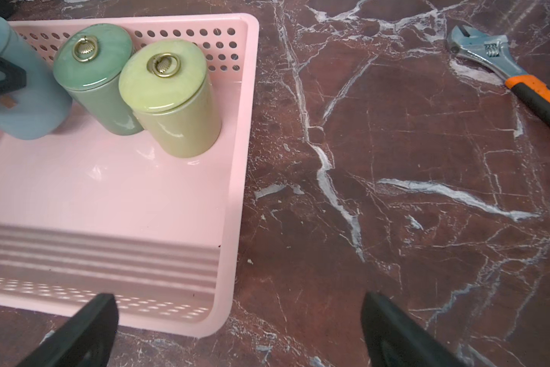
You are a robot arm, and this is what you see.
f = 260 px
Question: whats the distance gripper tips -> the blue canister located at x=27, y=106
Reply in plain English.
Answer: Distance from the fingertips to the blue canister located at x=27, y=106: 275mm.

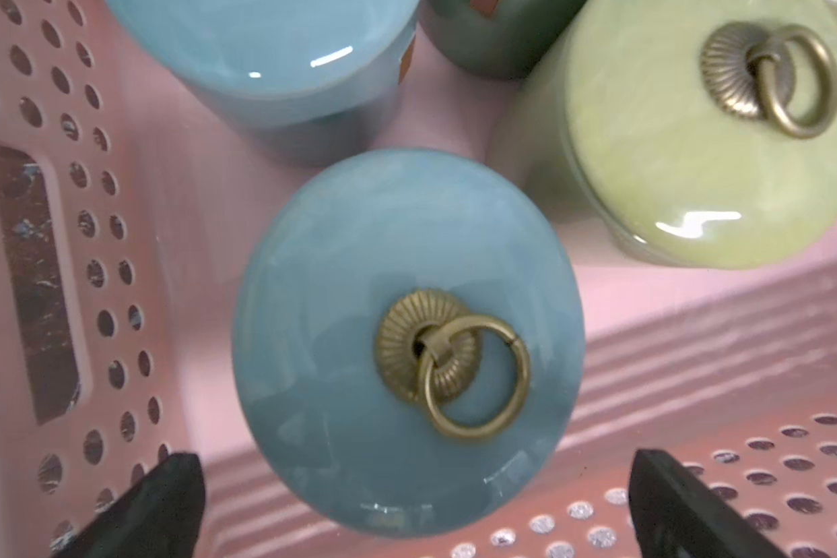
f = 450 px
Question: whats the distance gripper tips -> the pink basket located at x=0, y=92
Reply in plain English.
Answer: Distance from the fingertips to the pink basket located at x=0, y=92: 139mm.

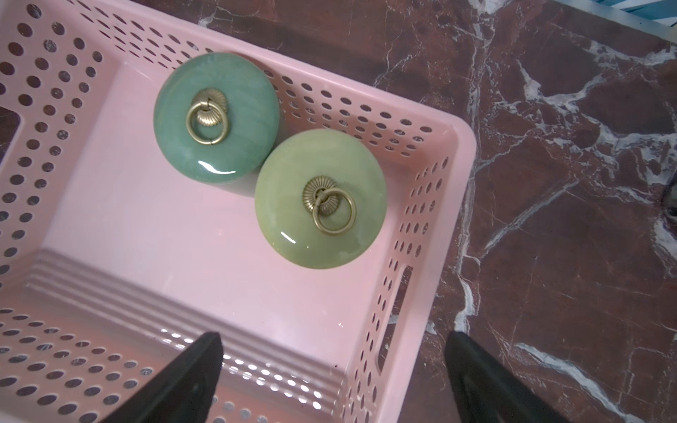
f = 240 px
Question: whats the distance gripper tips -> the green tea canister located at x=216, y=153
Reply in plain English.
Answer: Distance from the fingertips to the green tea canister located at x=216, y=153: 117mm.

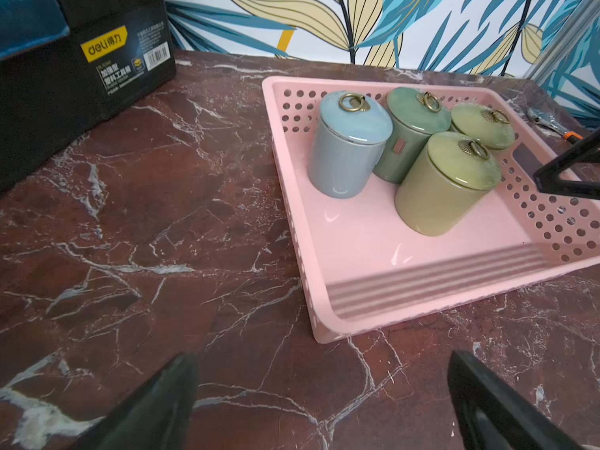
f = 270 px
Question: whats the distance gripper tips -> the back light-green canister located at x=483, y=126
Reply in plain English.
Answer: Distance from the fingertips to the back light-green canister located at x=483, y=126: 317mm.

